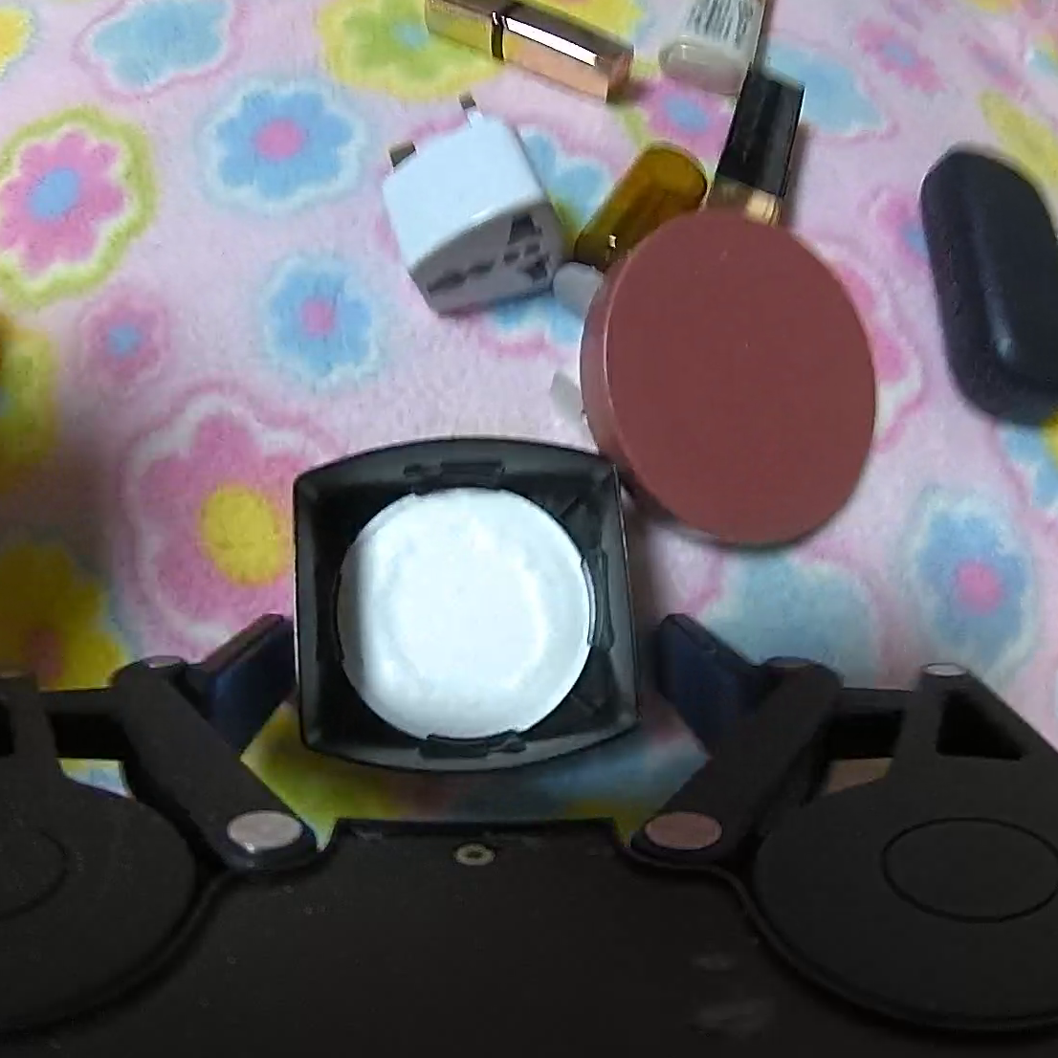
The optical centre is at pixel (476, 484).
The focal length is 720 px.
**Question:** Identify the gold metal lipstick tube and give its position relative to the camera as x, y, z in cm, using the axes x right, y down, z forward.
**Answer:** [1.4, -12.9, 19.3]

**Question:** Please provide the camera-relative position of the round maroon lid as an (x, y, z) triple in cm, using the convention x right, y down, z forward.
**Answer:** [5.3, -1.6, 14.3]

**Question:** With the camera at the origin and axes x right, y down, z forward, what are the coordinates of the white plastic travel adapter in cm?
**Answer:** [-0.2, -4.9, 14.5]

